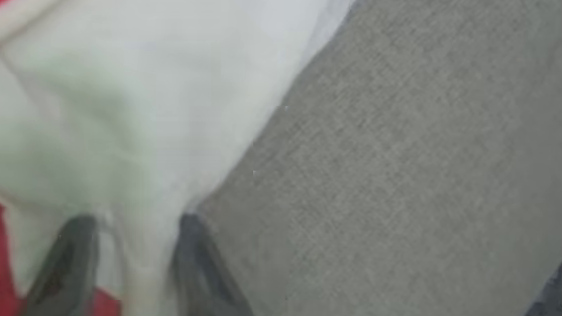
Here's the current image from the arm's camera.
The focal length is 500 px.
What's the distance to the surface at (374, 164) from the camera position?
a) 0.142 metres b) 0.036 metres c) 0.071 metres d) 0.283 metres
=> a)
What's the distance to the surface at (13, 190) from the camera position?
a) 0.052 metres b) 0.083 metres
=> b)
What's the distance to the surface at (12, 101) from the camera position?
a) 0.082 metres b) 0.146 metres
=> a)
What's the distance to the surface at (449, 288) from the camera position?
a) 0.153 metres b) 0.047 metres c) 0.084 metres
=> a)
